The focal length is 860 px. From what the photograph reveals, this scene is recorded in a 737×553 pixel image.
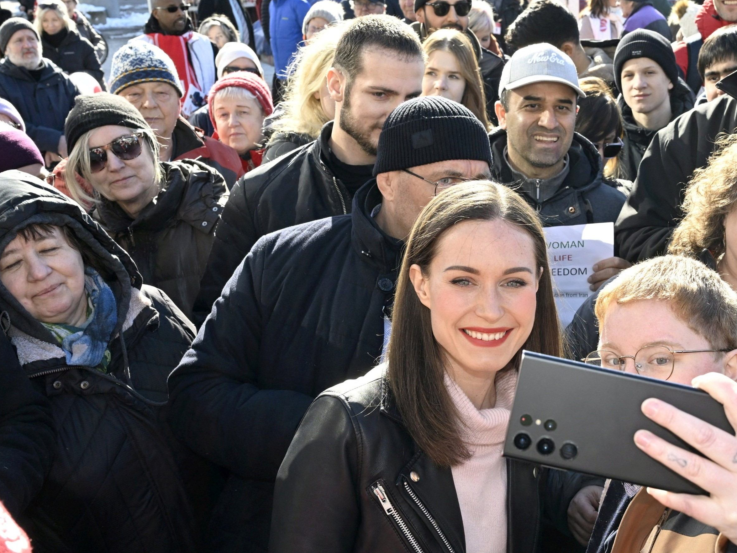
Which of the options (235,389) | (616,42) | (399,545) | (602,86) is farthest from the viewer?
(616,42)

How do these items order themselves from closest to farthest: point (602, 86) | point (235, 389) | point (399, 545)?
point (399, 545), point (235, 389), point (602, 86)

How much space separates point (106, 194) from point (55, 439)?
1.38 metres

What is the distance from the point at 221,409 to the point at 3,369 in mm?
545

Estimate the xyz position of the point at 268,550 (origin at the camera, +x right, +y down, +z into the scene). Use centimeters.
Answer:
(-25, 71, 235)

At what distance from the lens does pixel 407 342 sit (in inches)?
79.1

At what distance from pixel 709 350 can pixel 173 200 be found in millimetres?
2381

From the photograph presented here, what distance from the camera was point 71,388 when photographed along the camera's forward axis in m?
2.55

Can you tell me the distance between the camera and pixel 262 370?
261cm

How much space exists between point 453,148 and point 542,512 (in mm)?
1099

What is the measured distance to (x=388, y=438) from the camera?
6.25 feet

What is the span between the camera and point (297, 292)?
257cm

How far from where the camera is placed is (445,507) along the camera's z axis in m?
1.89

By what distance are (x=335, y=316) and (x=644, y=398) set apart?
1.40m

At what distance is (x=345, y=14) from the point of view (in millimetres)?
9746

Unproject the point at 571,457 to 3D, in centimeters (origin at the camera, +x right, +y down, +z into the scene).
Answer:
(31, 28, 131)

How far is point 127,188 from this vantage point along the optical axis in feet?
11.7

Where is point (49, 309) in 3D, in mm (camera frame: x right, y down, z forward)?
(-858, 91, 2604)

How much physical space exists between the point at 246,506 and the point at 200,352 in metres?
0.46

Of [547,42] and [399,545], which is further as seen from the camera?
[547,42]

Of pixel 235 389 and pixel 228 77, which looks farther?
pixel 228 77

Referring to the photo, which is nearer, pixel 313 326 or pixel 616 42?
pixel 313 326

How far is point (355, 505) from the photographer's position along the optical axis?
75.2 inches
